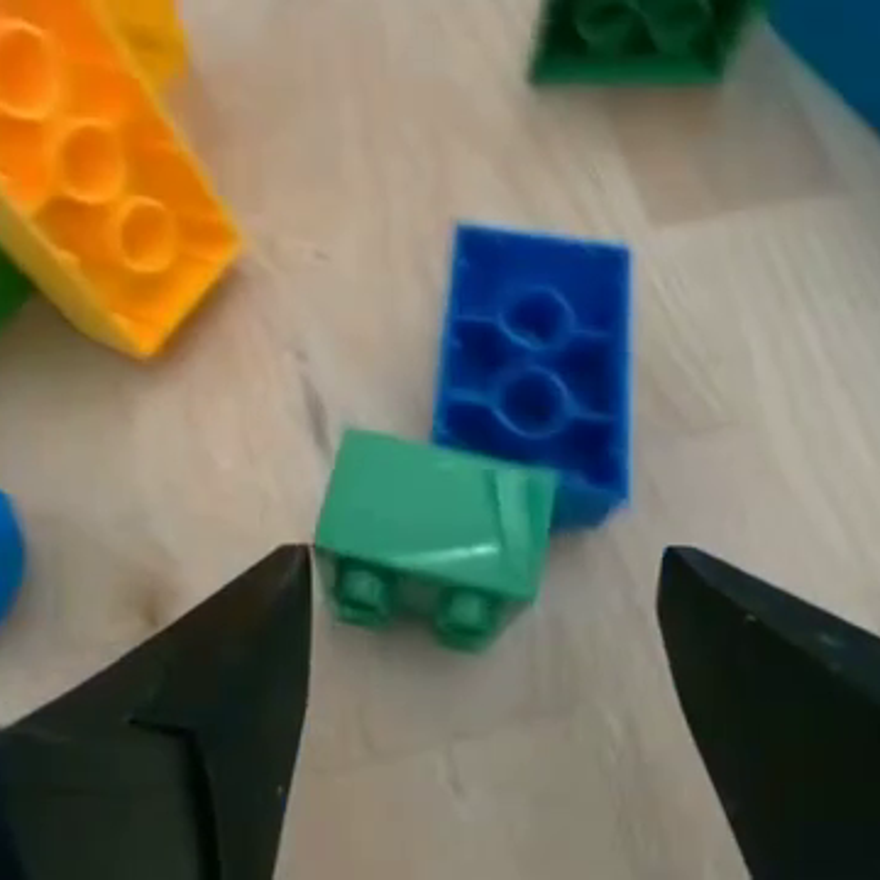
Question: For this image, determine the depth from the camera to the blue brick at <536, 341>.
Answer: 14 cm.

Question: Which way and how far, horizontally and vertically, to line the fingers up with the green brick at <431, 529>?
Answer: Left: 1 cm, up: 0 cm.

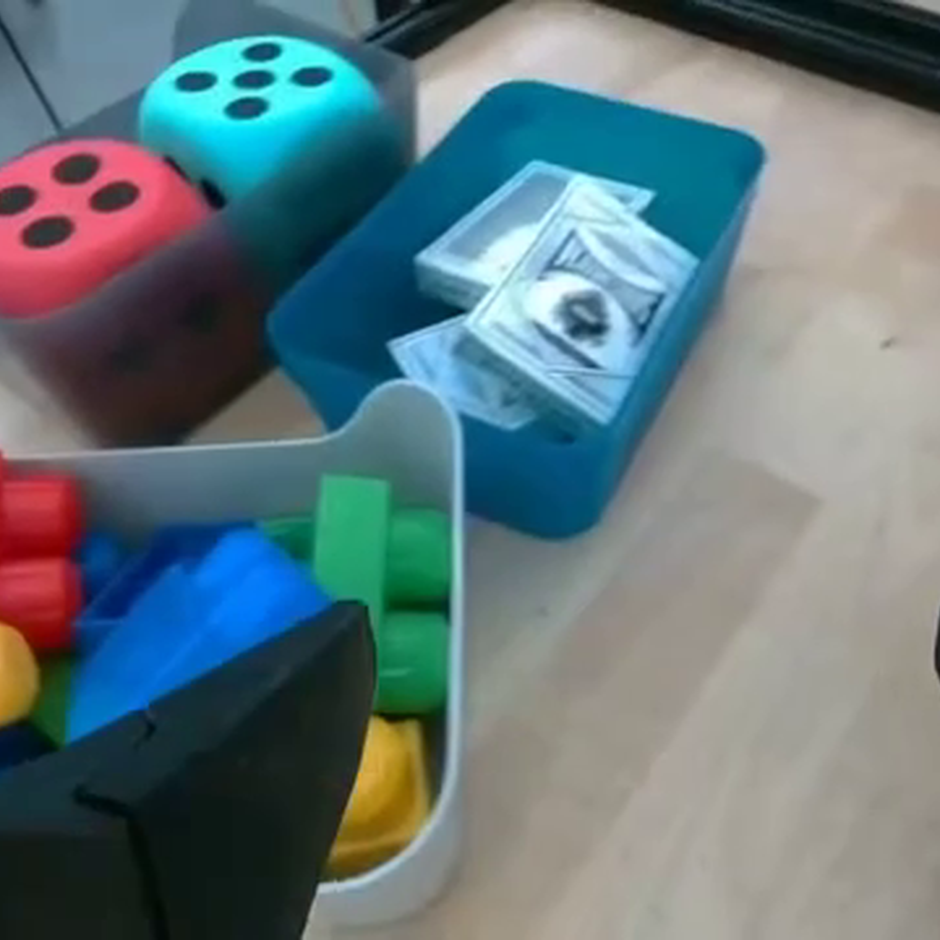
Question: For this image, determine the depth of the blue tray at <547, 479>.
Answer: 27 cm.

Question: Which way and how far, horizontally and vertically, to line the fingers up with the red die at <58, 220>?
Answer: Left: 19 cm, up: 4 cm.

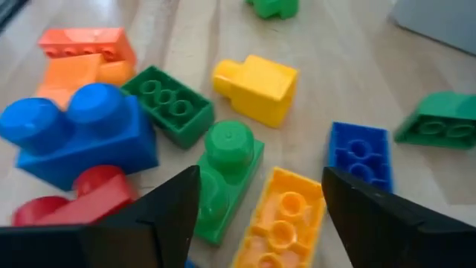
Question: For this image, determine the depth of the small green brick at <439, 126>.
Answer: 14 cm.

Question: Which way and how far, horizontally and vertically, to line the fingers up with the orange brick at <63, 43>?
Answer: Left: 15 cm, up: 6 cm.

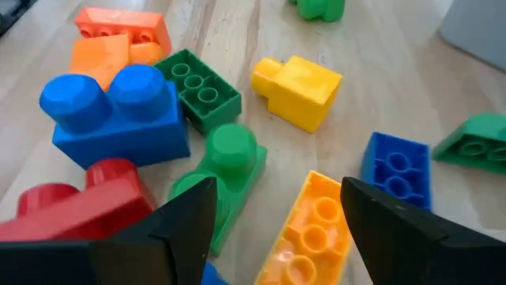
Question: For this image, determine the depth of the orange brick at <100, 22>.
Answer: 19 cm.

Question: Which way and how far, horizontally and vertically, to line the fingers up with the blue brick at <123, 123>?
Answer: Left: 8 cm, up: 2 cm.

